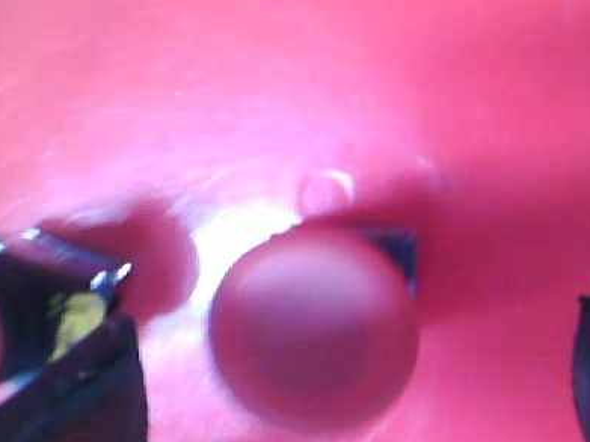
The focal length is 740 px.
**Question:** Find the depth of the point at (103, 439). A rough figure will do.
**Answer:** 4 in

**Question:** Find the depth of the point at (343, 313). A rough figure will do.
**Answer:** 5 in

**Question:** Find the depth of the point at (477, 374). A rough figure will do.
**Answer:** 8 in

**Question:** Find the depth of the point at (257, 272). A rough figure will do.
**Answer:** 5 in

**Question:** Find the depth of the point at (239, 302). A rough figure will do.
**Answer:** 5 in

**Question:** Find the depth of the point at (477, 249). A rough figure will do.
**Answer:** 8 in

